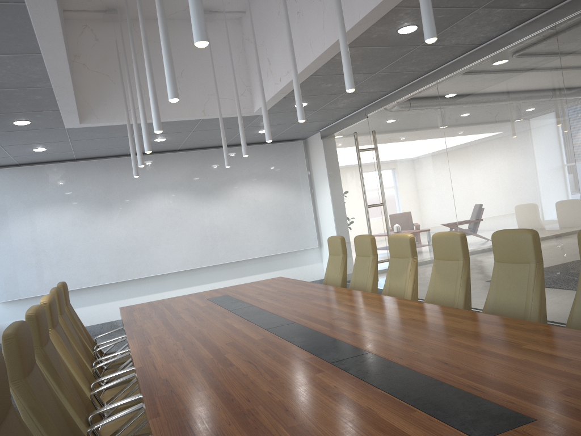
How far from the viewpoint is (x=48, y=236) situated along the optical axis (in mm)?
9640

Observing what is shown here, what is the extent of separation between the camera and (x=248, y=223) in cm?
1104

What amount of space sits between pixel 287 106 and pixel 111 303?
17.9ft

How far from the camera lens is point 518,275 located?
12.6 feet

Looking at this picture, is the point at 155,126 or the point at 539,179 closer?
the point at 155,126

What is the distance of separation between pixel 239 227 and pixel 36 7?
25.0ft

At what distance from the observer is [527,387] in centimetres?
212

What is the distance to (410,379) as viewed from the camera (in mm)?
2419

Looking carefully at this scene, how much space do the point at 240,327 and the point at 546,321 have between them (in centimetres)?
236

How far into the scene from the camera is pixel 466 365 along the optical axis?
98.1 inches

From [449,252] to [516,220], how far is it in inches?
80.1

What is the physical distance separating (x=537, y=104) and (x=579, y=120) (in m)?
0.56

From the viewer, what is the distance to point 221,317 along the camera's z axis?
191 inches

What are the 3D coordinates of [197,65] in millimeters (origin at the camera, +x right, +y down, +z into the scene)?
(-1443, -2364, 7780)

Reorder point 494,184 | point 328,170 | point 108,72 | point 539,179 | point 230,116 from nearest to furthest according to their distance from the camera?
point 539,179 → point 494,184 → point 108,72 → point 230,116 → point 328,170

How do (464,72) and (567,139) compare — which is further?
(464,72)

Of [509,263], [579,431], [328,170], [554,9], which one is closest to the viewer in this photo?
[579,431]

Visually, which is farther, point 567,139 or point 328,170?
point 328,170

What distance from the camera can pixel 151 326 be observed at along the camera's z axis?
16.2 ft

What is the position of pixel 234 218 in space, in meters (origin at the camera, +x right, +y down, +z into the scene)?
(-1.23, 0.01, 10.93)

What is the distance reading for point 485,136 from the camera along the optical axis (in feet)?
21.0

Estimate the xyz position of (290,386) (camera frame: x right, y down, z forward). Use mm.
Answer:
(-1, 862, 2577)

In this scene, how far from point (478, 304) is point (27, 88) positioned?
619 cm
